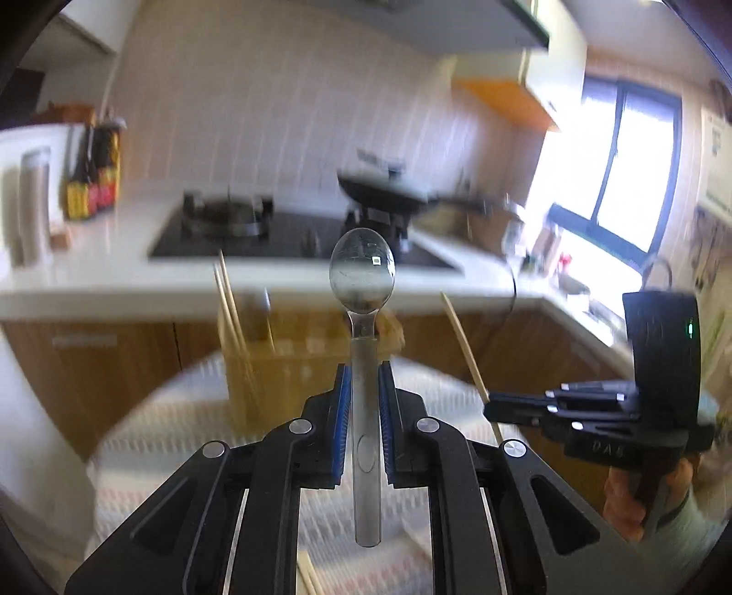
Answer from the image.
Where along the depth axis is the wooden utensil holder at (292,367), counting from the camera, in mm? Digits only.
250
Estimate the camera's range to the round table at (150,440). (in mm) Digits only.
229
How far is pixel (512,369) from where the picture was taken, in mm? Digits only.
961
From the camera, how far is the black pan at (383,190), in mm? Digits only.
642
